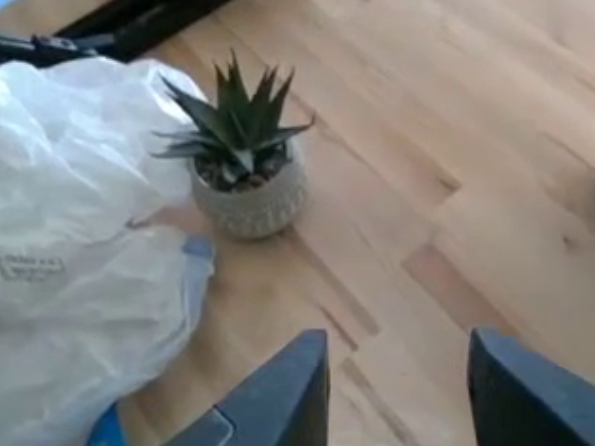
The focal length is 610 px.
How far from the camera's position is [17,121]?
42.8cm

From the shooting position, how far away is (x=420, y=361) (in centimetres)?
43.1

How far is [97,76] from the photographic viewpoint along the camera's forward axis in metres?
0.51

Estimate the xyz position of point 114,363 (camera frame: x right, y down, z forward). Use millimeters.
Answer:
(-122, 95, 417)

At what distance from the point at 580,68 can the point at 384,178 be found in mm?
210

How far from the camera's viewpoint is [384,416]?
41.6 cm

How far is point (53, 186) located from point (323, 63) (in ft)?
0.94

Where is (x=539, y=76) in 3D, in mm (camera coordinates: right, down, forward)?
(219, -132, 544)

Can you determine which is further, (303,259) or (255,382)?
(303,259)

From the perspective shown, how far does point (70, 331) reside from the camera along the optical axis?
1.426 feet

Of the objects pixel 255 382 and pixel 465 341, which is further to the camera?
pixel 465 341

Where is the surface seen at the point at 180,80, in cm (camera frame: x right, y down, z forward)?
(-9.2, -11.3, 50.3)

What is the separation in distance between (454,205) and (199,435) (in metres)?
0.45

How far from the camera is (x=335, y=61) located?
598 millimetres

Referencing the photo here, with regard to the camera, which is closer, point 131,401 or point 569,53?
point 131,401

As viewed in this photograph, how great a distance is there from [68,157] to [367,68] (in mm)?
287

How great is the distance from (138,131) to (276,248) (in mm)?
138

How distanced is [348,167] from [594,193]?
202 mm

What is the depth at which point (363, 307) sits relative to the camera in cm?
46.1

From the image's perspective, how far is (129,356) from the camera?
0.42 meters

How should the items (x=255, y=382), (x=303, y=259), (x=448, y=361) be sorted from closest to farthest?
(x=255, y=382) < (x=448, y=361) < (x=303, y=259)

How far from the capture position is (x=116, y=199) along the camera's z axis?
435 millimetres

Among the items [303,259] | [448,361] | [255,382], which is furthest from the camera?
[303,259]
